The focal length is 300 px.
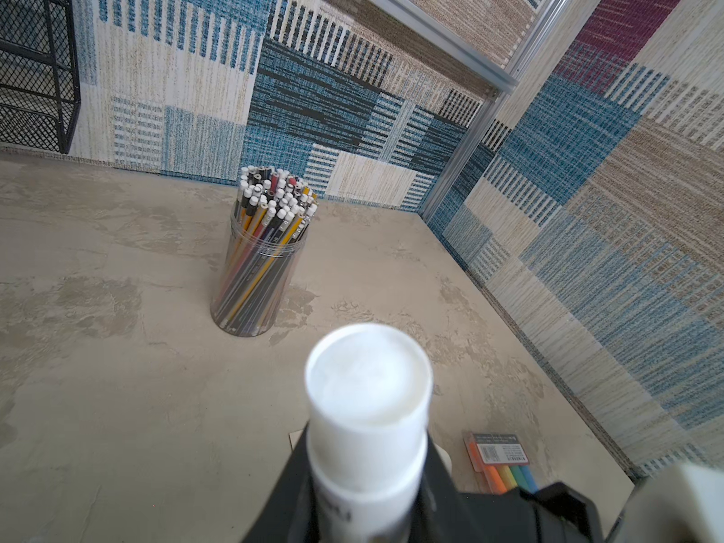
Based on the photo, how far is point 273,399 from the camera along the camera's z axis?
353 millimetres

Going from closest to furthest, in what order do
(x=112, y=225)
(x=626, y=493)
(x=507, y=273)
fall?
(x=112, y=225) < (x=626, y=493) < (x=507, y=273)

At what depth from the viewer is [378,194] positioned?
82.7 centimetres

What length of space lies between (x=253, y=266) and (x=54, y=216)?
0.947 ft

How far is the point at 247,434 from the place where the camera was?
1.045 feet

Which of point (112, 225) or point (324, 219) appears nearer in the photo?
point (112, 225)

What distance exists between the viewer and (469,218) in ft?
2.771

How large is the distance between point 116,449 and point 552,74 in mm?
931

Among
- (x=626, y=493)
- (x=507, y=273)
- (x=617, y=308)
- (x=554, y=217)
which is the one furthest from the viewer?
(x=507, y=273)

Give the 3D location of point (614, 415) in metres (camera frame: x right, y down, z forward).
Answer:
(0.490, 0.259, 0.591)

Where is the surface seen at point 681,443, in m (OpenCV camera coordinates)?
(0.543, 0.272, 0.519)

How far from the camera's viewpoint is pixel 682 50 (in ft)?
1.629

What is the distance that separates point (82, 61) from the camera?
1.372ft

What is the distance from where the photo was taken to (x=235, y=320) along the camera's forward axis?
0.371 meters

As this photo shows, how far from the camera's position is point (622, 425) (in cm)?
58.2

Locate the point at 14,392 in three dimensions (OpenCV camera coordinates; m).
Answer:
(-0.294, 0.096, 0.263)

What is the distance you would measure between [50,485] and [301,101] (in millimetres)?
590

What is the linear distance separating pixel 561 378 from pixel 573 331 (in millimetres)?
101

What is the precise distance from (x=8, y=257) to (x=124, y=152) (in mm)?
249

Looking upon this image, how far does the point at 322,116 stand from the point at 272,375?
0.488 meters

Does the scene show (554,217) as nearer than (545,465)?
No

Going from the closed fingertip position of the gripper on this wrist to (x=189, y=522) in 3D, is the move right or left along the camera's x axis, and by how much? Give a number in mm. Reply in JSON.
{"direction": "left", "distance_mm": 141}

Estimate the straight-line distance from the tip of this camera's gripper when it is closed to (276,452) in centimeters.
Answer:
27.1

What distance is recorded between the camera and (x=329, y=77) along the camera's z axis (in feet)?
1.896

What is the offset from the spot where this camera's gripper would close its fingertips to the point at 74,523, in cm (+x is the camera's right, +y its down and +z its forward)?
(-21.1, 12.5, 13.5)

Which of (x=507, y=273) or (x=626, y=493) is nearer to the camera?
(x=626, y=493)

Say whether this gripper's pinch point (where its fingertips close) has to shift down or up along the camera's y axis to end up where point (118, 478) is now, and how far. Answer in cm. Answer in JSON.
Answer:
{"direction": "down", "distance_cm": 11.1}
